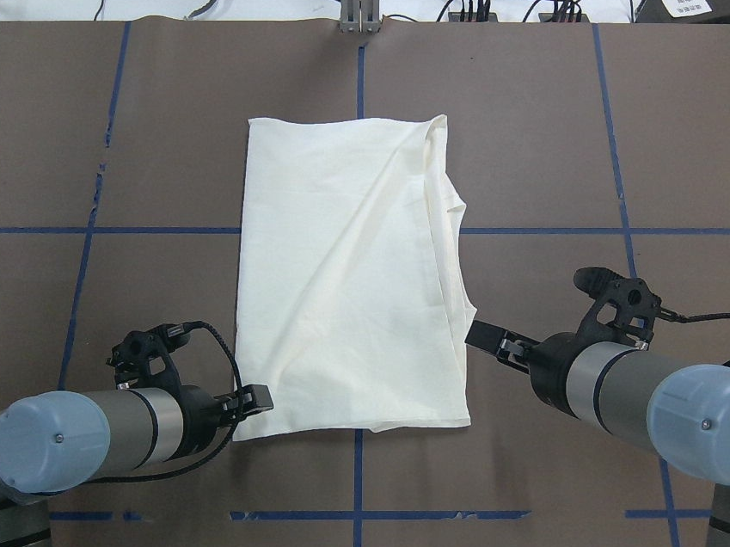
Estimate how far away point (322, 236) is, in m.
0.885
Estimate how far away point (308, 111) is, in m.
0.976
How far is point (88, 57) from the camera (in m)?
1.010
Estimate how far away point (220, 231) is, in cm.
89.3
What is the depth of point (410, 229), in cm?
89.6
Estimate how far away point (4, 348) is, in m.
0.828
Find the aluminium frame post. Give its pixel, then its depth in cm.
(358, 13), 99.1 cm
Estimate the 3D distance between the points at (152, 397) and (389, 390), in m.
0.326
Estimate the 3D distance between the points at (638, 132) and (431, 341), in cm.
50.0
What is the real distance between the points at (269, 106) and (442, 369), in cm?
51.5
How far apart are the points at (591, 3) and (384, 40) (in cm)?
47.6
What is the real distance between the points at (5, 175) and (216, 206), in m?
0.336
